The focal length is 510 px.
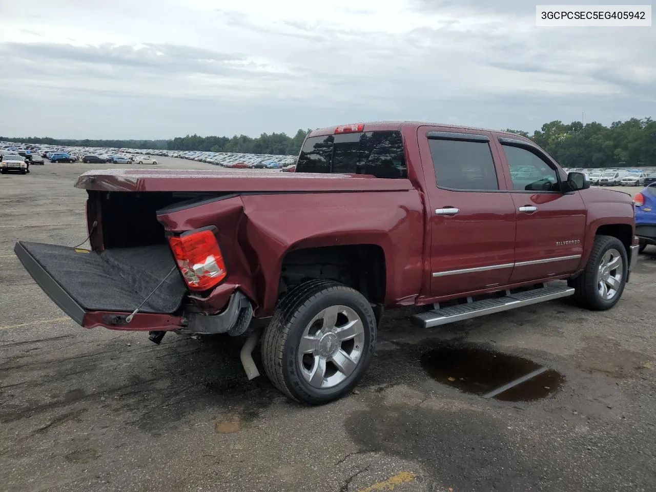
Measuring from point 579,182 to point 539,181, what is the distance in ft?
1.45

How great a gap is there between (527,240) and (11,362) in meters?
4.58

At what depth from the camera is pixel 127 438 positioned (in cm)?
304

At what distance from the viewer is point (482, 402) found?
141 inches

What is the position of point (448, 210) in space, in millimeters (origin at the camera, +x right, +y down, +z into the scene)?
(961, -285, 4066)

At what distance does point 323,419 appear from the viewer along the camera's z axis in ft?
10.9

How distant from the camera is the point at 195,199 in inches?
121

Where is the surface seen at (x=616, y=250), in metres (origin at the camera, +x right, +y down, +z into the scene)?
(3.36, 0.06, 5.91)

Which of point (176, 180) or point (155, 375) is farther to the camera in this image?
point (155, 375)

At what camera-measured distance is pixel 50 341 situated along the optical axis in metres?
4.60

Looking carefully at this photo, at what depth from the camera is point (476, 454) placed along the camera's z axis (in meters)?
2.93

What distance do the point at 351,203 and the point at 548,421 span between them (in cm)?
194

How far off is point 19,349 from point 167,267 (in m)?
1.78

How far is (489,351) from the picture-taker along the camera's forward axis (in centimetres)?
460

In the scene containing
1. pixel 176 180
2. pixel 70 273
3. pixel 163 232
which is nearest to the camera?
pixel 176 180

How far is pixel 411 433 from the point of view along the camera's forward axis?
3141mm

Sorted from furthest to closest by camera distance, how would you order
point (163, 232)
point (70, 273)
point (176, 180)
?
point (163, 232), point (70, 273), point (176, 180)

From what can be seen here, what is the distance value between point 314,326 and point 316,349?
159mm

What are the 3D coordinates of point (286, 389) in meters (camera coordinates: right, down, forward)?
(-0.27, 0.94, 3.33)

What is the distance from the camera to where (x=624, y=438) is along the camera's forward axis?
10.3ft

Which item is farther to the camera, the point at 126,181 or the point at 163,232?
the point at 163,232

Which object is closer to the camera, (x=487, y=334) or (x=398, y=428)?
(x=398, y=428)

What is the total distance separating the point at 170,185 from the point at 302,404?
5.60ft
